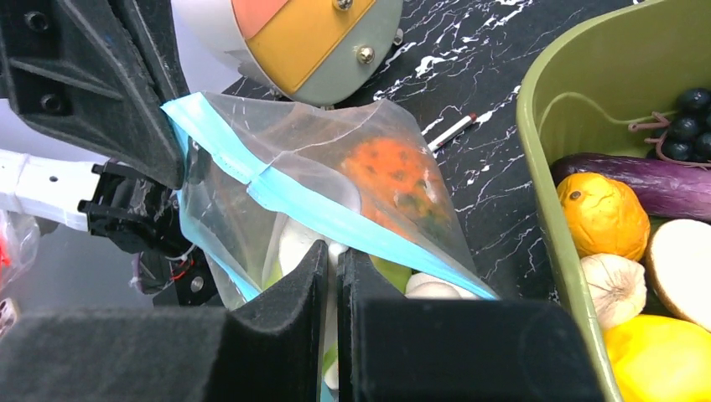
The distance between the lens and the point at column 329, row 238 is 13.7 cm.
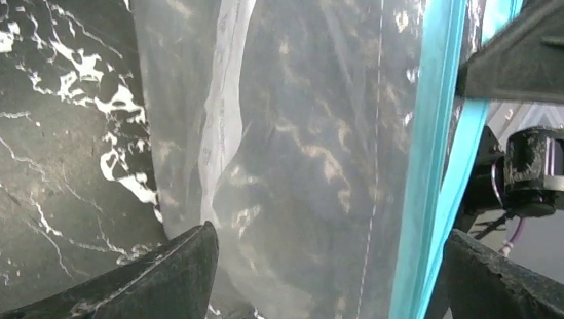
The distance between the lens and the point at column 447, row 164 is 16.7 cm.
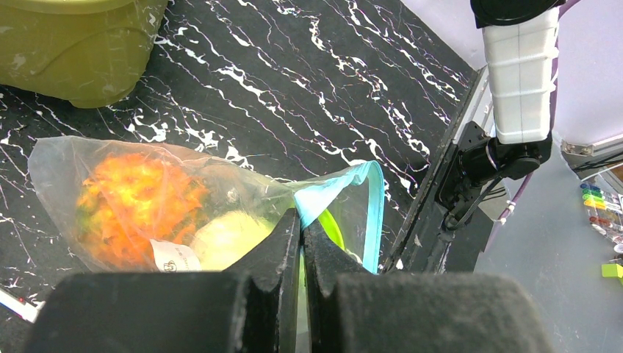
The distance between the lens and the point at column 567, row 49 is 58.4 cm.
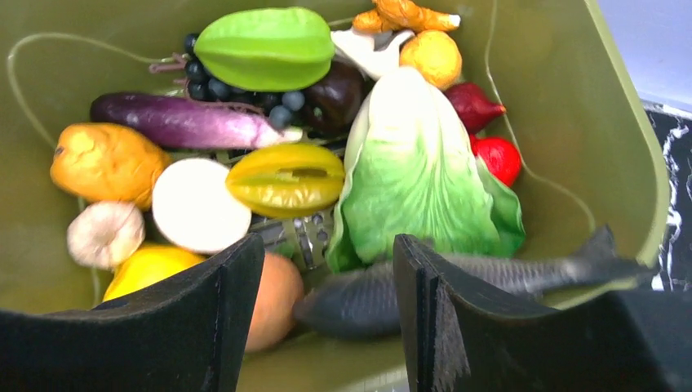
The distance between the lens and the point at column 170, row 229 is 26.0 cm.
